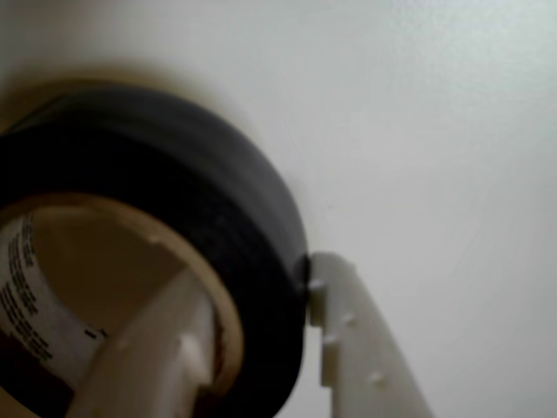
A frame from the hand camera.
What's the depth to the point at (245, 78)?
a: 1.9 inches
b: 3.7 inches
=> b
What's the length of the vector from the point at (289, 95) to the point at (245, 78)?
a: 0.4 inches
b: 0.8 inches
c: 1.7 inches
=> b
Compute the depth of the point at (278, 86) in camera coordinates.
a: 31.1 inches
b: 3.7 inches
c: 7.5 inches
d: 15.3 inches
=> b
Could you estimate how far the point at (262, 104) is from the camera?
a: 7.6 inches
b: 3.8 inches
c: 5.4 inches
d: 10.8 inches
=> b
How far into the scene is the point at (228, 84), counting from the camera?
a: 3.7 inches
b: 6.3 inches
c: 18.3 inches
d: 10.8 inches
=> a
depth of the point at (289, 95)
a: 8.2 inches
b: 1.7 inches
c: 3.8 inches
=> c
